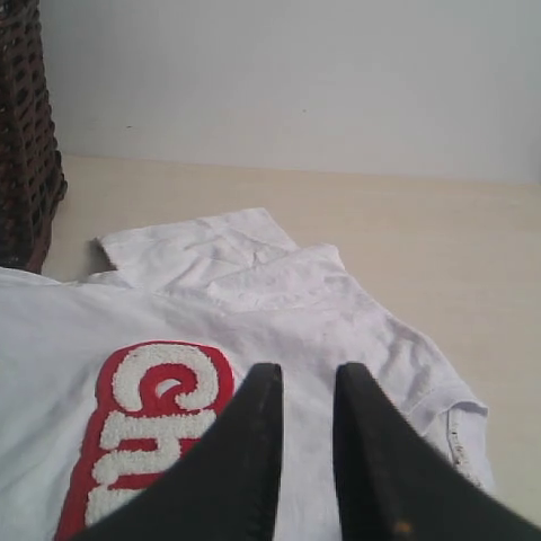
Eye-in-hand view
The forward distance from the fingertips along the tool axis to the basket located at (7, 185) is 28.3 cm.
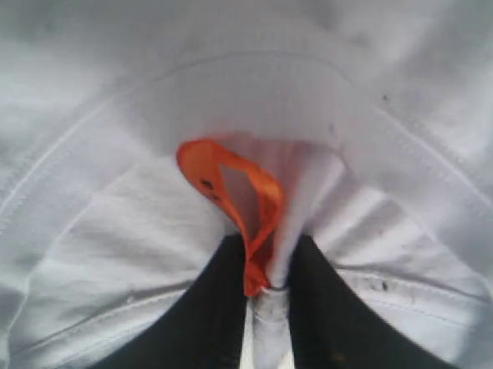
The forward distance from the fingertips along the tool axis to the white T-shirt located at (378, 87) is 0.8 cm.
